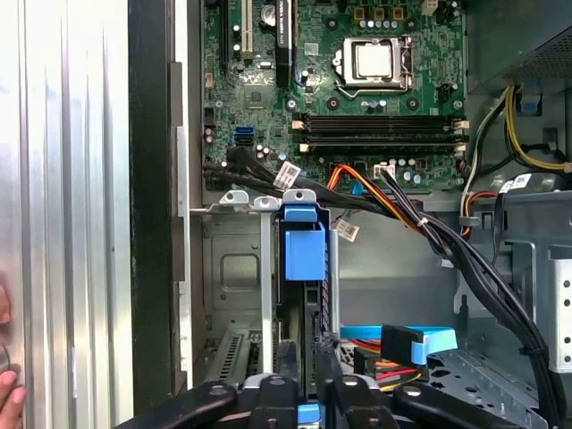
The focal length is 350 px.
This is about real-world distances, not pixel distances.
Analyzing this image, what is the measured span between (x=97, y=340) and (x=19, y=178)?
0.173 m

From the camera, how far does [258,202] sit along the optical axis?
184 millimetres

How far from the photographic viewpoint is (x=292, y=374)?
12.4 cm

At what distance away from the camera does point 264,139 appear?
1.062 ft

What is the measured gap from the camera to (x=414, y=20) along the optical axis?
1.082ft

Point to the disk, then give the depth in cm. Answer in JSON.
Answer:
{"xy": [304, 256], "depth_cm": 18.5}

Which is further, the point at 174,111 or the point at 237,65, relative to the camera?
the point at 237,65

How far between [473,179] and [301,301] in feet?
0.740

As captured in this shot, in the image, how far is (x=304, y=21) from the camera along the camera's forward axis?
1.072 ft

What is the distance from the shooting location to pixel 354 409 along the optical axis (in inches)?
3.64

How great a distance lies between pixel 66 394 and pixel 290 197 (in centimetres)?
32.1

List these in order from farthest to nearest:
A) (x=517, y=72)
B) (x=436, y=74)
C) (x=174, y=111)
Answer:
1. (x=436, y=74)
2. (x=517, y=72)
3. (x=174, y=111)

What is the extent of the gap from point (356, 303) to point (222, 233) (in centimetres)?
14.6

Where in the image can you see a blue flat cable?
(438, 339)

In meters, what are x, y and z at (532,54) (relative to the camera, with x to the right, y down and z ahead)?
(0.183, -0.121, 0.259)

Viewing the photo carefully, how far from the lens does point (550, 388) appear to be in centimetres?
20.8

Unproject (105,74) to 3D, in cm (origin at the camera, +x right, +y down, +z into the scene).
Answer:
(-17.4, -13.9, 33.9)

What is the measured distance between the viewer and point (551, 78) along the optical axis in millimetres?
304

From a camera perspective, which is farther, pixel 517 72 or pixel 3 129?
pixel 3 129
